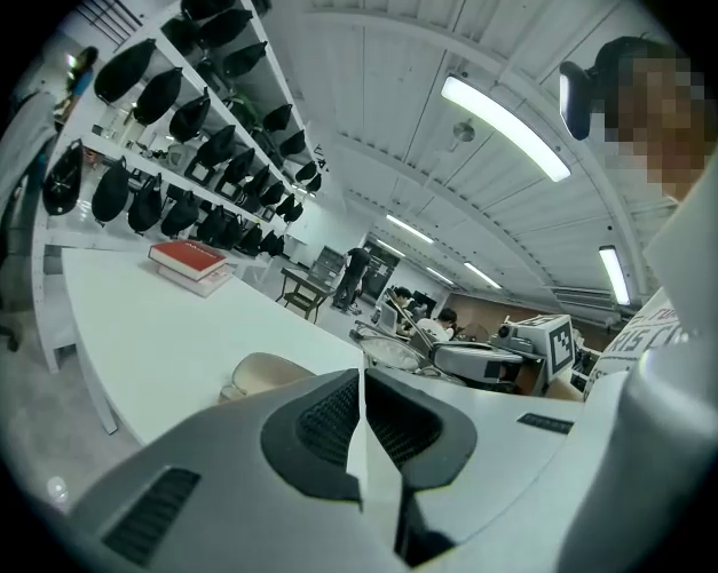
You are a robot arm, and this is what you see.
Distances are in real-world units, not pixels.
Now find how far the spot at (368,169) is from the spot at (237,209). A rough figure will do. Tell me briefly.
Looks like 2.8m.

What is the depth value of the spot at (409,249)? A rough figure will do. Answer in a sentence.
The spot at (409,249) sits about 4.1m away.

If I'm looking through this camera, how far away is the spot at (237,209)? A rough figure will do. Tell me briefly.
About 1.0m.

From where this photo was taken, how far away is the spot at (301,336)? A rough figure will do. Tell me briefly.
Estimated at 0.5m.

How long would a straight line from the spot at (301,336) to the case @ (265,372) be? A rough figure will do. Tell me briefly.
0.3m or so.

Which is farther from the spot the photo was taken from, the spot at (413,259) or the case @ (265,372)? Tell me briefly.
The spot at (413,259), by depth.

